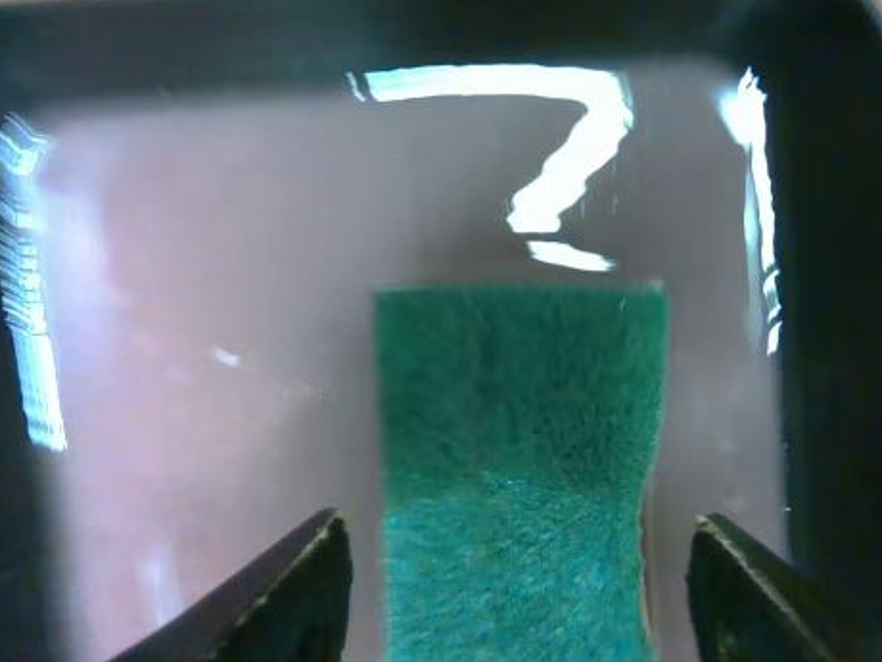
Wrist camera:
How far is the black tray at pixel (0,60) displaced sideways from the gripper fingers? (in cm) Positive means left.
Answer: +9.8
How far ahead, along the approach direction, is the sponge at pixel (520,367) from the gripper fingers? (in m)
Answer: 0.029
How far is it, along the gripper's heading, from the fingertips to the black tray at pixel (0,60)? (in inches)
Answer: 2.1
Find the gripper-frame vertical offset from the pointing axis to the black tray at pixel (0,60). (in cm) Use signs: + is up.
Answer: +6.7
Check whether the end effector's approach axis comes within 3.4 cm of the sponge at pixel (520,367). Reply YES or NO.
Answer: YES
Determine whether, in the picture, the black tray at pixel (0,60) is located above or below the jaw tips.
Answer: above
